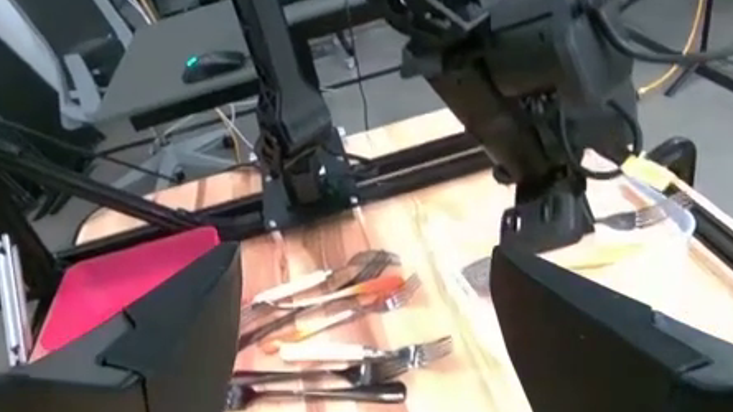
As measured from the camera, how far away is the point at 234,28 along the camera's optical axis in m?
1.207

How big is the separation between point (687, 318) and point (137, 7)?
2.974 m

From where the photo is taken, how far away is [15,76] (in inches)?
106.01

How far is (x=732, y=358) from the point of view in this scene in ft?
0.220

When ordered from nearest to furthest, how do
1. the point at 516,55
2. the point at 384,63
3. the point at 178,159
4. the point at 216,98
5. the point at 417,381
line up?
the point at 516,55
the point at 417,381
the point at 216,98
the point at 178,159
the point at 384,63

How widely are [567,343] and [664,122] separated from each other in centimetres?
240.7

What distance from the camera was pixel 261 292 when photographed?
1.986 ft

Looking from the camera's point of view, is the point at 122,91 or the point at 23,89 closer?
the point at 122,91

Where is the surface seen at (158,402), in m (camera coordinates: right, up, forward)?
(-0.024, -0.023, 0.062)

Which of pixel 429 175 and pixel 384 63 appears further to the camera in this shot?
pixel 384 63

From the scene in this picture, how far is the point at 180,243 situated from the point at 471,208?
34.8 centimetres

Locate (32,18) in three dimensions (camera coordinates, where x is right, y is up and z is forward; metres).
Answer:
(-1.274, 0.710, 1.891)

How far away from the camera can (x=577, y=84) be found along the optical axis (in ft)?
1.018

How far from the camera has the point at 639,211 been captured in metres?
0.514

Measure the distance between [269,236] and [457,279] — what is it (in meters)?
0.252

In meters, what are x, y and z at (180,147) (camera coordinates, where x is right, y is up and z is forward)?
(-0.953, 0.299, 2.650)

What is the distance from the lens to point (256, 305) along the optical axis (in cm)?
58.3

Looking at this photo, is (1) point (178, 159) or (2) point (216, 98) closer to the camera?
(2) point (216, 98)

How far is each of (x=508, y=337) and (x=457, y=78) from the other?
0.940ft

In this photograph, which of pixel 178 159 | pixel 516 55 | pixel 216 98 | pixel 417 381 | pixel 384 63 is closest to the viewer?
pixel 516 55

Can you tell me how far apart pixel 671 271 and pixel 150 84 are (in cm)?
96.2

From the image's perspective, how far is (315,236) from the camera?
666 mm

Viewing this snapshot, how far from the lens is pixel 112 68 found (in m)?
2.019
